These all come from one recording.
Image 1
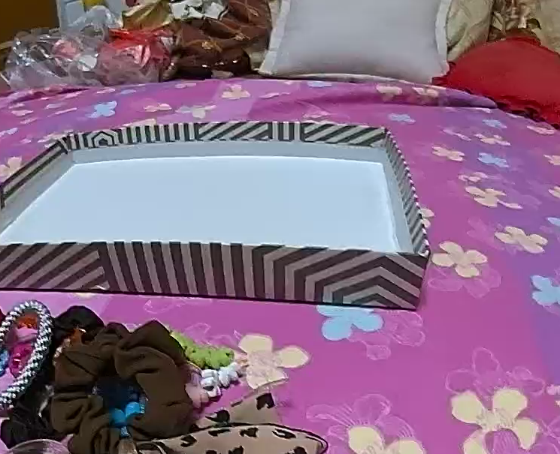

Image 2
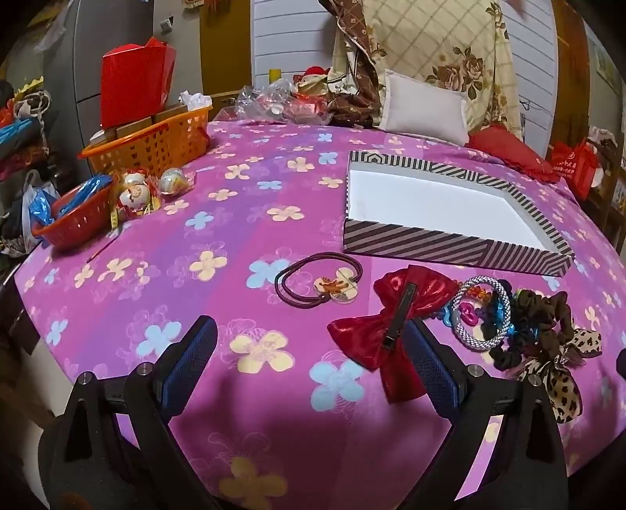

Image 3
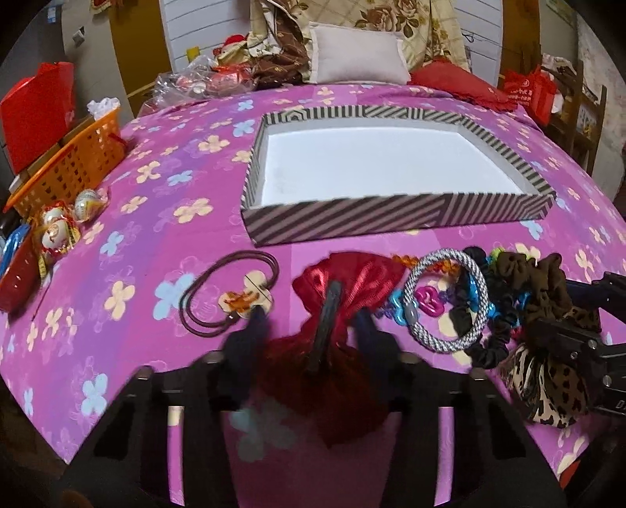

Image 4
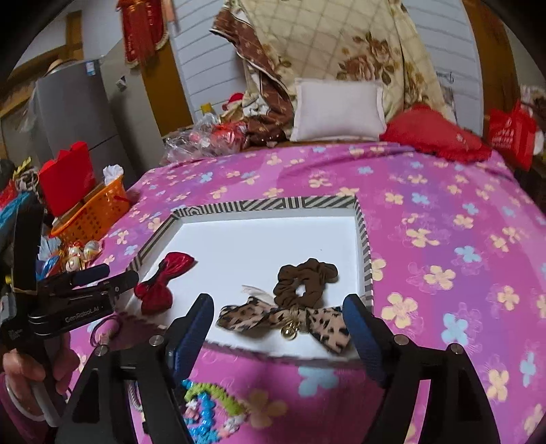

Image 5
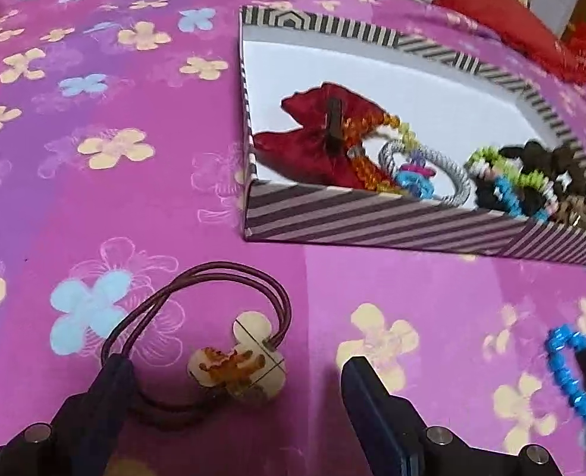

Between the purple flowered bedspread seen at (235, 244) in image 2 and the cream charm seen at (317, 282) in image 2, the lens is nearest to the cream charm.
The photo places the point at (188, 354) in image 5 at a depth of 5.1 in.
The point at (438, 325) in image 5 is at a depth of 6.3 in.
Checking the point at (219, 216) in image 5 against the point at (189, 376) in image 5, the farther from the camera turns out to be the point at (219, 216) in image 5.
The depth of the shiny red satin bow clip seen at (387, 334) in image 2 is 5.7 in.
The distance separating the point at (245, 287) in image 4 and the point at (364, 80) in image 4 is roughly 41.4 in.
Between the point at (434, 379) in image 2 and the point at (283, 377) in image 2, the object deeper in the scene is the point at (283, 377) in image 2.
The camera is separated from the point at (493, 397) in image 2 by 2.0 in.
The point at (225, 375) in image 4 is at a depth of 6.6 in.
